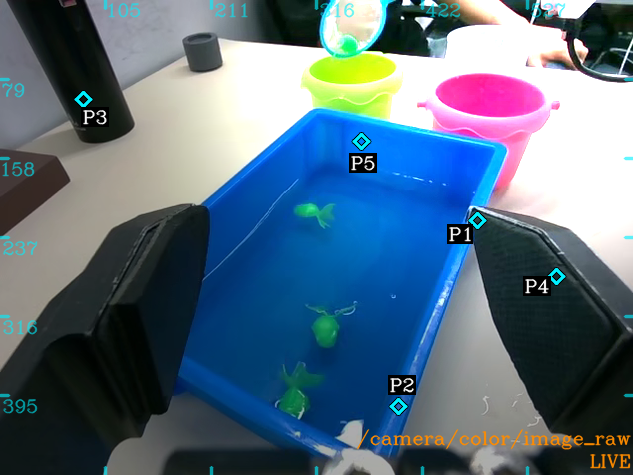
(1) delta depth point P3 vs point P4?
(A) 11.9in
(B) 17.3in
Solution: B
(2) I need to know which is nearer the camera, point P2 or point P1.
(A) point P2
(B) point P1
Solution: B
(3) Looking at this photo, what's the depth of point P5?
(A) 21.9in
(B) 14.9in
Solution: B
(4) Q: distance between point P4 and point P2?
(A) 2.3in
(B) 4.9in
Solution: B
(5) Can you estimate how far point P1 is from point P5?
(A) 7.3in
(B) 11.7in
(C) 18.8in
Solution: B
